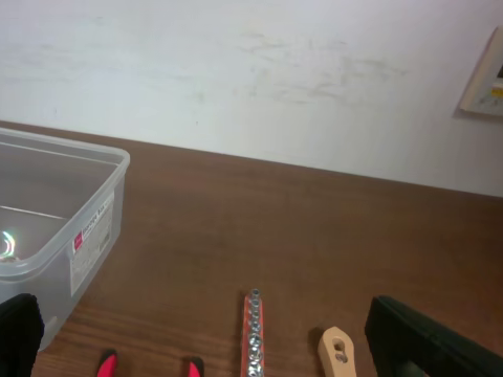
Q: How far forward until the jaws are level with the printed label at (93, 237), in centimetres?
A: 16.9 centimetres.
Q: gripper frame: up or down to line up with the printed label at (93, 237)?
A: Down.
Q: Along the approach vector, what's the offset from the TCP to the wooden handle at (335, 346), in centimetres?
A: 13.2 centimetres.
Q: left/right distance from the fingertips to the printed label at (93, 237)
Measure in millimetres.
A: 93 millimetres to the left.
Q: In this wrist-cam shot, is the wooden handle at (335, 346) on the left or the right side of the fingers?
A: Right.
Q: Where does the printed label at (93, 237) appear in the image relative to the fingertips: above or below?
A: Above.
